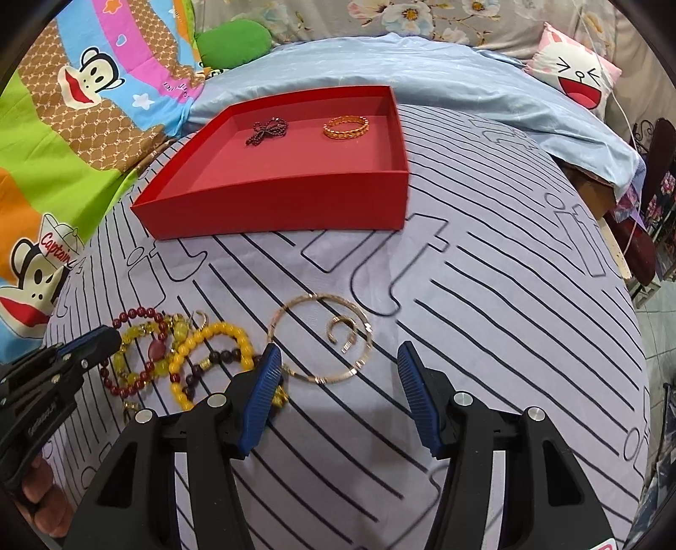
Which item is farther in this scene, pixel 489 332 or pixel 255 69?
pixel 255 69

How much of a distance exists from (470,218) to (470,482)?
7.48 inches

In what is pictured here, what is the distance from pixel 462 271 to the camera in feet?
0.53

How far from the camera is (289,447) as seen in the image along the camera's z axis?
0.385 feet

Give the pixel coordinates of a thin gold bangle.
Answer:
(321,336)

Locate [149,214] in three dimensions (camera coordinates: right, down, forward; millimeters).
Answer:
(-170, -62, 183)

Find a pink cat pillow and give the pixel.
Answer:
(579, 72)

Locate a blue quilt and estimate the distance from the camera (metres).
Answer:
(444, 72), 0.393 metres

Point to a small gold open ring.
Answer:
(343, 334)

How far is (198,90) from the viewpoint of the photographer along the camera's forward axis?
1.557ft

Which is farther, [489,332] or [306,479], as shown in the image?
[489,332]

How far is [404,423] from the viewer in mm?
118

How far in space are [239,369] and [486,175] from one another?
27.3cm

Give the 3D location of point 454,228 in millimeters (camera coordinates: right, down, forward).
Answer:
(88, -43, 183)

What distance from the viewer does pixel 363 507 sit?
0.313 ft

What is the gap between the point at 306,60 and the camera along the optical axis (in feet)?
1.75

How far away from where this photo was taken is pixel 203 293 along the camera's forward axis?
0.18m

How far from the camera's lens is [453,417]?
69 mm

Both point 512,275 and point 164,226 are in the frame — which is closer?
point 512,275

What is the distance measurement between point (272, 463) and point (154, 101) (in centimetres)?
72.2

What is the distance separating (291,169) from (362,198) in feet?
0.41
